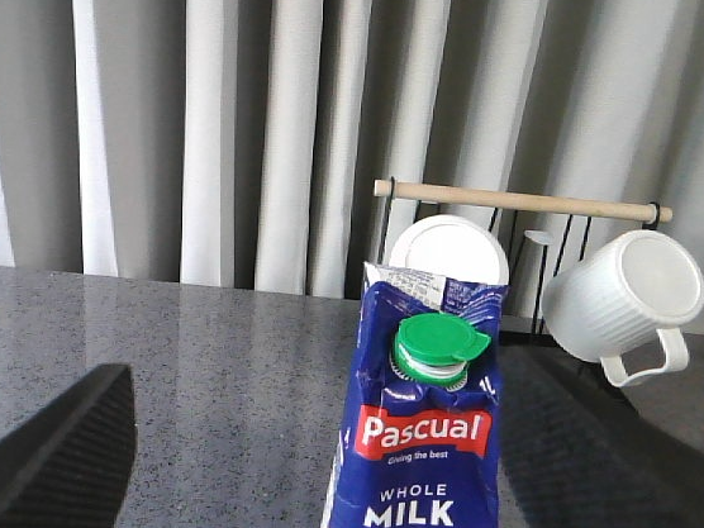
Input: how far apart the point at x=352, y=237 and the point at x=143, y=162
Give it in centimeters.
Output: About 23 cm.
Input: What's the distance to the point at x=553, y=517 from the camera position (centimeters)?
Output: About 9 cm.
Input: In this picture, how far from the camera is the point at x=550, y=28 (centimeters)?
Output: About 59 cm.
